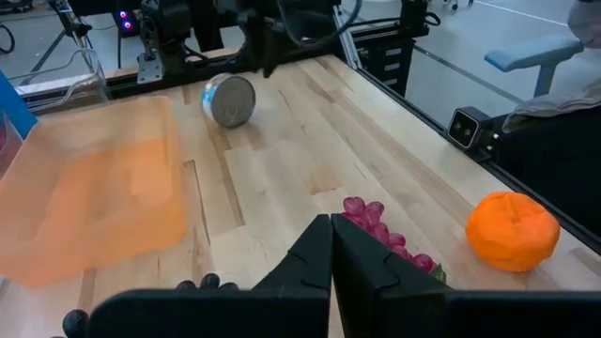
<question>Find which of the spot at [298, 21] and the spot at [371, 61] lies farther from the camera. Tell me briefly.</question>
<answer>Probably the spot at [371, 61].</answer>
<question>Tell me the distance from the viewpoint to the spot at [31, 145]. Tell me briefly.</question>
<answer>Looks like 40.5 centimeters.</answer>
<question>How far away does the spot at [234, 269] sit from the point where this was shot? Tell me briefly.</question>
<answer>Somewhere near 31.4 centimeters.</answer>
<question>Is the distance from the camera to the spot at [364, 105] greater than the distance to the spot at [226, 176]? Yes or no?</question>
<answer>Yes</answer>
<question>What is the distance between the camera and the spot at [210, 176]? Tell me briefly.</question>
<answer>I'd say 42.6 centimeters.</answer>
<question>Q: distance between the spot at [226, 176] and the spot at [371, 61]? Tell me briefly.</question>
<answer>Around 55.1 centimeters.</answer>
